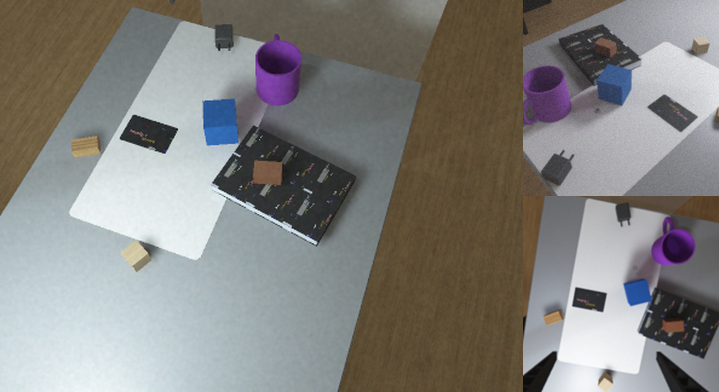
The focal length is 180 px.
How much distance separates the camera from the cube at x=605, y=381 (mm)?
Answer:
469
What's the distance to the plug at x=623, y=212 from the camera position (mm)?
Answer:
416
How far away from the viewer does the block at x=637, y=292 sit (mm)?
Answer:
419
The card at x=589, y=299 is how far from the camera (mm)?
Answer:
463
what is distance of the mug at x=672, y=245 to the camera
Use mm.
Answer:
461
Check whether the distance from the camera to the book at x=684, y=309 exceeds 240 mm. (yes/no)
Answer:
yes
